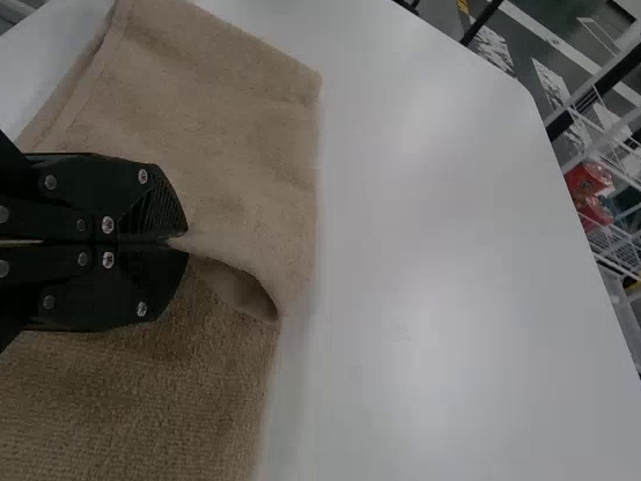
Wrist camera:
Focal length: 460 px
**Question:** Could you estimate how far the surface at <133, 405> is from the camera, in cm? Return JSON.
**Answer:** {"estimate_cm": 21.5}

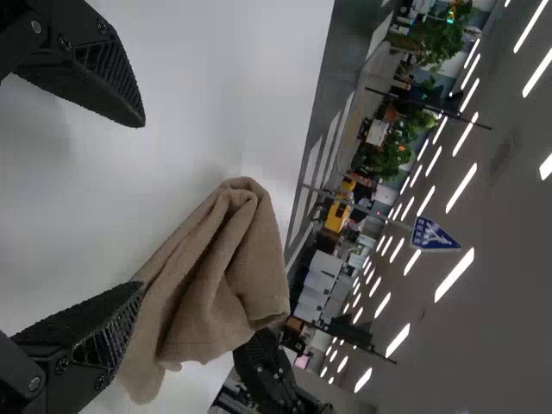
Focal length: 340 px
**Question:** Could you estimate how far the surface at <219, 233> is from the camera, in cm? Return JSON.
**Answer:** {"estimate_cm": 36.5}

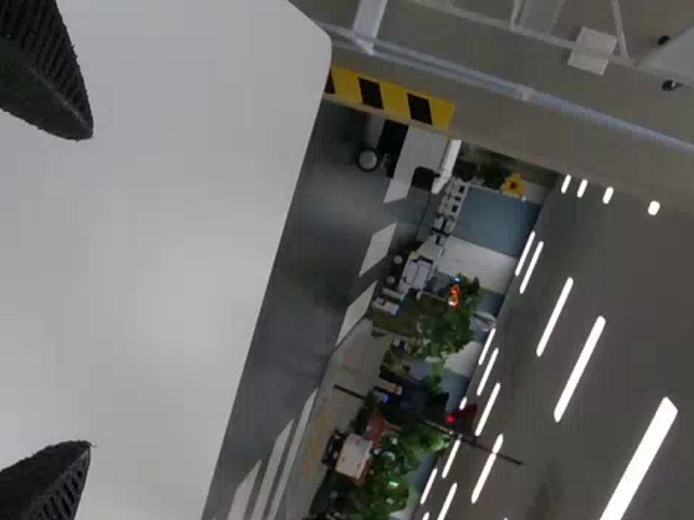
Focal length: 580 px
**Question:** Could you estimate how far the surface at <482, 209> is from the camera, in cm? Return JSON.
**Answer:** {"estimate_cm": 1490.8}

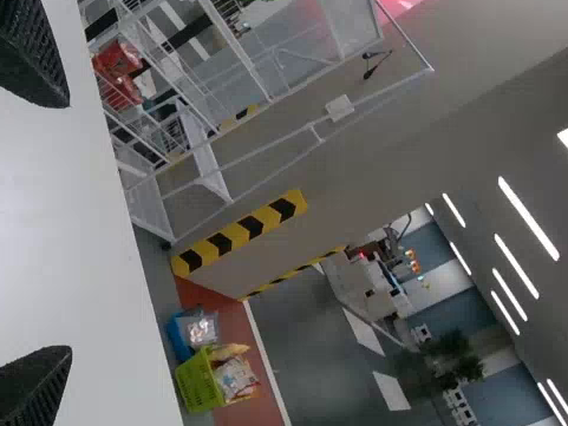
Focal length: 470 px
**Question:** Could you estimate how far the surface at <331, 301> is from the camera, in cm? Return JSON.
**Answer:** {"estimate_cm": 610.9}

